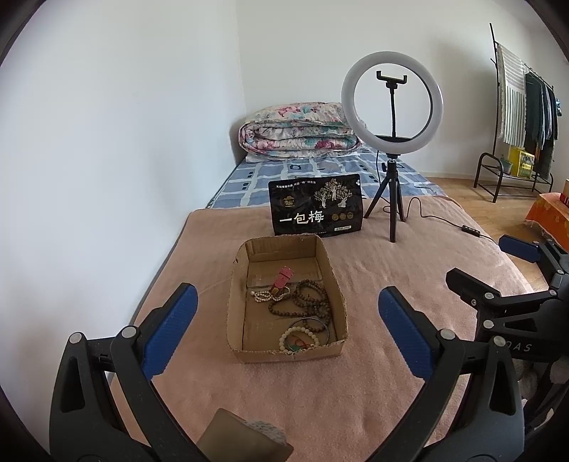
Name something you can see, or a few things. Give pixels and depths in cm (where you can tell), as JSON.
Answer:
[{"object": "folded quilt", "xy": [299, 129], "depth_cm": 117.3}, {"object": "open cardboard box", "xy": [235, 295], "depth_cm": 36.1}, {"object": "small white bead strand", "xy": [263, 295]}, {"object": "thin bangle", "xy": [318, 323]}, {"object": "black snack pouch", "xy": [317, 204], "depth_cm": 54.8}, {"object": "brown bead strand", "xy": [306, 300]}]

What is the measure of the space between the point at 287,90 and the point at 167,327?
173.6 cm

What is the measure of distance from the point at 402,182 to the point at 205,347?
961mm

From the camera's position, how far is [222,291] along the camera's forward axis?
427 mm

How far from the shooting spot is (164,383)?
0.248m

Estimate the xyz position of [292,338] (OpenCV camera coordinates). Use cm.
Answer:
(1.1, 18.7, 32.3)

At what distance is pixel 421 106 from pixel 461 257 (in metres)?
1.658

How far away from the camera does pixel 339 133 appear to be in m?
1.169

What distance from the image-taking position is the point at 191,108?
67.4 centimetres

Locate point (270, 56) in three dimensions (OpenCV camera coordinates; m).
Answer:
(-0.114, -1.275, 1.305)

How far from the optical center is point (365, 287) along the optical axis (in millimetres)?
410

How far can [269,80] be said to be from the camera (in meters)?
1.405

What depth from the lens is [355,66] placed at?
14.78 inches

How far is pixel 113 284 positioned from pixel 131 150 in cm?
30.1

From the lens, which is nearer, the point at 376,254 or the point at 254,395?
the point at 254,395

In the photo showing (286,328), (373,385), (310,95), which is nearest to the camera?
(373,385)

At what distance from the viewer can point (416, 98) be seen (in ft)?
4.585
